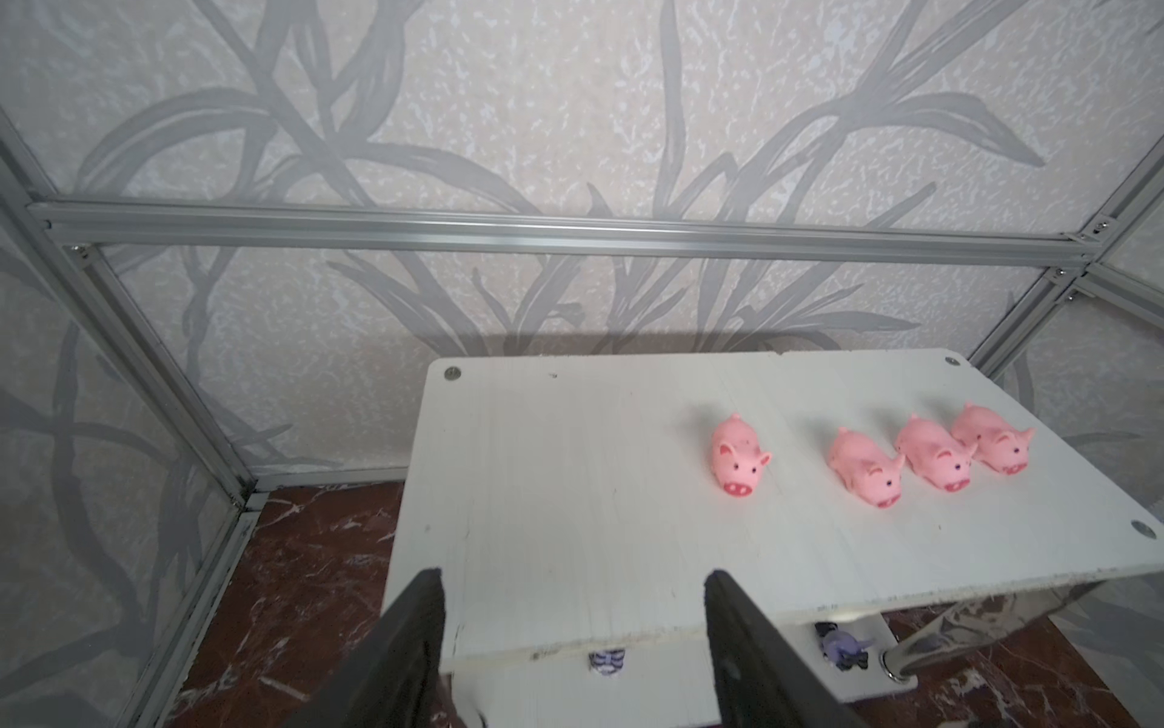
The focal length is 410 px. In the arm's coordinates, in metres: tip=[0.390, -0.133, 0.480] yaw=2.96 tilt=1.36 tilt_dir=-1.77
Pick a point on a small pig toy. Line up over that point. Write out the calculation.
Small pig toy: pixel (1004, 446)
Where the gripper would land: below the picture
Error right in the picture ≈ 0.314 m
Error up in the picture ≈ 0.145 m
Picture right, in the arm's axes = (cos(yaw), sin(yaw)) = (cos(2.96), sin(2.96)) = (-0.984, 0.181)
Picture up, in the arm's axes = (-sin(yaw), cos(yaw)) = (-0.181, -0.984)
Move = error right × picture right + error up × picture up = 0.314 × (-0.984, 0.181) + 0.145 × (-0.181, -0.984) = (-0.335, -0.086) m
New position = tip + move = (0.390, -0.133) + (-0.335, -0.086) = (0.055, -0.219) m
Distance to move = √((-0.335)² + (-0.086)²) = 0.346 m
Lined up to begin with (within 0.02 m)? 0.346 ≥ 0.02, so no
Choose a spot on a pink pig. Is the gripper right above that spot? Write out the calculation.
Pink pig: pixel (737, 458)
Where the gripper would land: below the picture
Error right in the picture ≈ 0.110 m
Error up in the picture ≈ 0.120 m
Picture right, in the arm's axes = (cos(yaw), sin(yaw)) = (cos(2.96), sin(2.96)) = (-0.984, 0.181)
Picture up, in the arm's axes = (-sin(yaw), cos(yaw)) = (-0.181, -0.984)
Move = error right × picture right + error up × picture up = 0.110 × (-0.984, 0.181) + 0.120 × (-0.181, -0.984) = (-0.130, -0.098) m
New position = tip + move = (0.390, -0.133) + (-0.130, -0.098) = (0.260, -0.231) m
Distance to move = √((-0.130)² + (-0.098)²) = 0.163 m
Lined up (within 0.02 m)? 0.163 ≥ 0.02, so no
